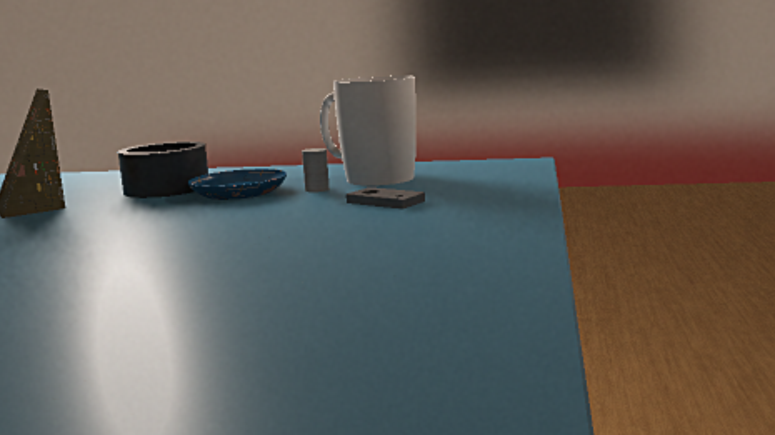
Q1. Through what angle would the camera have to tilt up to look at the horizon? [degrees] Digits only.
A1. 13

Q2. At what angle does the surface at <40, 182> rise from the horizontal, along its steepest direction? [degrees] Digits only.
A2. 90

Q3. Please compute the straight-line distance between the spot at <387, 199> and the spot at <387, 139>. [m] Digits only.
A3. 0.12

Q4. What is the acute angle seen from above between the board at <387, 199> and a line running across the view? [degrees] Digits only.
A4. 38

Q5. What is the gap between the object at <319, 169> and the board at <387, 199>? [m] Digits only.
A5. 0.06

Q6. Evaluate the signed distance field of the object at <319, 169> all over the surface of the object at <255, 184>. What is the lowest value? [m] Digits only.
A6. 0.02

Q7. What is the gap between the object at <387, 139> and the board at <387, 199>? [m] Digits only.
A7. 0.05

